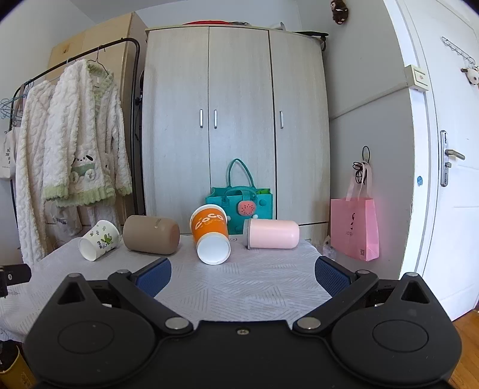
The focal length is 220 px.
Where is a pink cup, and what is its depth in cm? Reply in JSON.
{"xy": [262, 232], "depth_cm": 45.3}
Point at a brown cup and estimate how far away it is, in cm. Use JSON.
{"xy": [147, 234], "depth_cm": 40.7}
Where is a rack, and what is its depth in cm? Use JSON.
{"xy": [104, 46], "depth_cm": 75.2}
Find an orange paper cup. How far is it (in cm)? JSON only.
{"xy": [208, 226], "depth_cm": 41.5}
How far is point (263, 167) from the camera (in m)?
1.192
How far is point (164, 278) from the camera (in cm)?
11.6
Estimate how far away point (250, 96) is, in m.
1.109
